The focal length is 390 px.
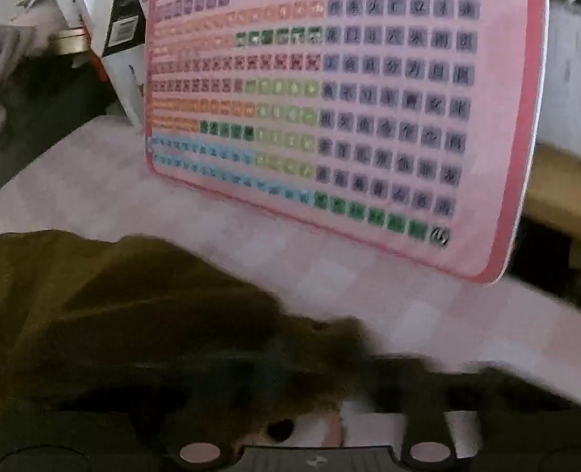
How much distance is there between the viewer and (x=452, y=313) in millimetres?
176

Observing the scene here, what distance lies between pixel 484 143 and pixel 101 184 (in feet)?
1.213

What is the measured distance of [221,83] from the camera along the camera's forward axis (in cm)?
25.8

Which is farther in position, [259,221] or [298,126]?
[259,221]

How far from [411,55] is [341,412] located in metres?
0.166

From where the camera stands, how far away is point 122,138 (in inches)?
18.17

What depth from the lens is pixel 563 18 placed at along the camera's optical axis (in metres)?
0.127

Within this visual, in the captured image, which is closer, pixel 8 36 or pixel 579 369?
pixel 579 369

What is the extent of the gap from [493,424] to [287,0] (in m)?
0.231

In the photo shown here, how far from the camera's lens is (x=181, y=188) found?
32.5 cm

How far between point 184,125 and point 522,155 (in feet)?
0.807

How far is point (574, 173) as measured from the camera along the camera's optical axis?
6.26 inches

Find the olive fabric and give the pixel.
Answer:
(127,316)

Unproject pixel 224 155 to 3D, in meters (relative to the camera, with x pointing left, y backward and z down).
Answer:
(0.048, -0.275, -0.058)

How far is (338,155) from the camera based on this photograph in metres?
0.211

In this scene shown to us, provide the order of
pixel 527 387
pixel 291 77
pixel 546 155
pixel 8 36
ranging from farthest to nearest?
pixel 8 36
pixel 291 77
pixel 546 155
pixel 527 387

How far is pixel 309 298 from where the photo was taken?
20.7 centimetres

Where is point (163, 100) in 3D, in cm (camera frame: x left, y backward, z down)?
(11.1, -31.1, -11.6)
